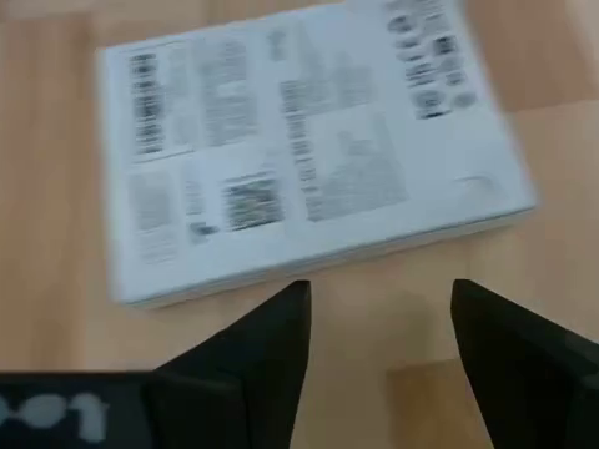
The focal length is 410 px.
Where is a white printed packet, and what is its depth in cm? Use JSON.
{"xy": [311, 150], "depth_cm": 11.4}
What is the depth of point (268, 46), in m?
0.13
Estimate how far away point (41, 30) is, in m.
0.15
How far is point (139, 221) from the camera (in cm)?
10.9
